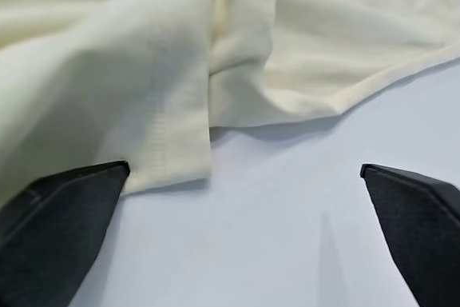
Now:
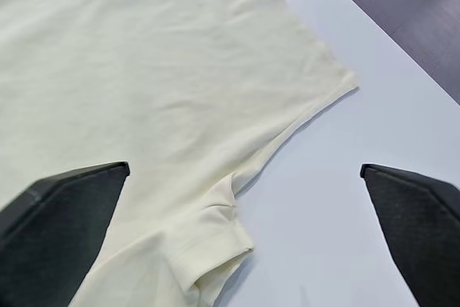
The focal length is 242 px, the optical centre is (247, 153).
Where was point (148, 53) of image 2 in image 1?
out of view
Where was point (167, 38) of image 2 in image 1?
out of view
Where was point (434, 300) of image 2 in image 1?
on the gripper
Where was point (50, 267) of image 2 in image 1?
on the gripper
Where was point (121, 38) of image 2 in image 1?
out of view
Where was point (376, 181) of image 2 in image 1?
on the gripper
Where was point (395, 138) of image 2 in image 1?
out of view
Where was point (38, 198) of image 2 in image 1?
on the gripper
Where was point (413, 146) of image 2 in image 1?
out of view
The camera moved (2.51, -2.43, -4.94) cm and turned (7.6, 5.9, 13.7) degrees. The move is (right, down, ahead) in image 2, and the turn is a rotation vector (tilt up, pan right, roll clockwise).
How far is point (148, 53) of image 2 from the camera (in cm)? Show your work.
Same point in image 1: out of view, so can't triangulate
Depth by eye: about 20.1 cm
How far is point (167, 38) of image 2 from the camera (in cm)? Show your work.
Same point in image 1: out of view, so can't triangulate
Depth by eye: about 21.5 cm
